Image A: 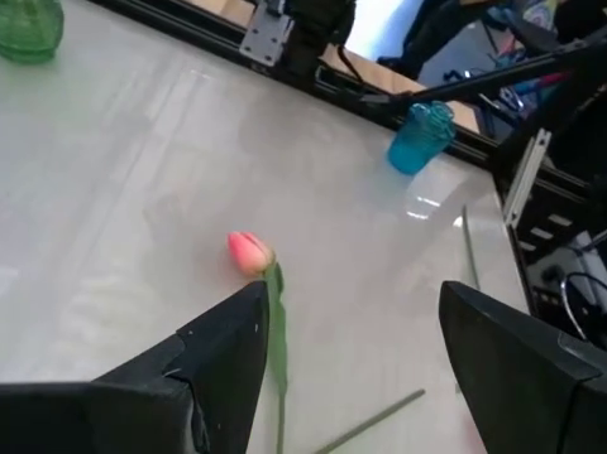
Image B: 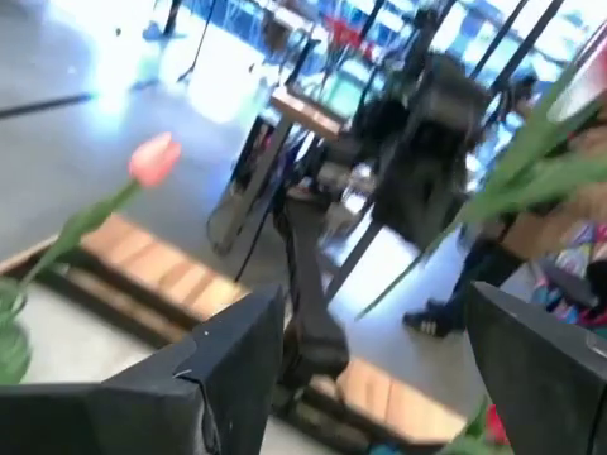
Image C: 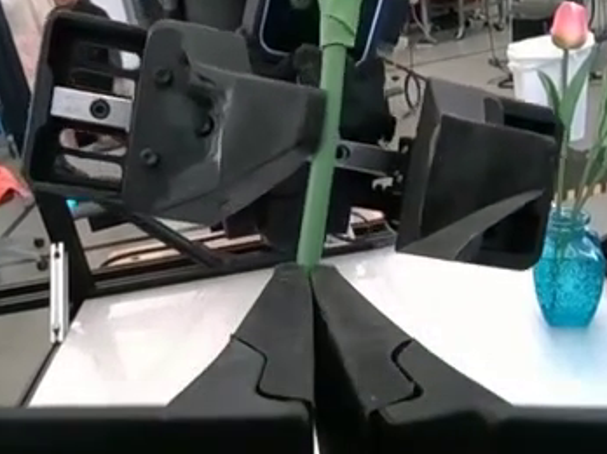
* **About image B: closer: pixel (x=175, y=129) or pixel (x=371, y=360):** pixel (x=371, y=360)
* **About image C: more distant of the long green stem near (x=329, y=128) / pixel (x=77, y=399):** pixel (x=77, y=399)
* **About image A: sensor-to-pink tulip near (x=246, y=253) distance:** 365 mm
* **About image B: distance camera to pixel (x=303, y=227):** 656 mm
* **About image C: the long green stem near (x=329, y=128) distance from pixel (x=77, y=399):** 636 mm
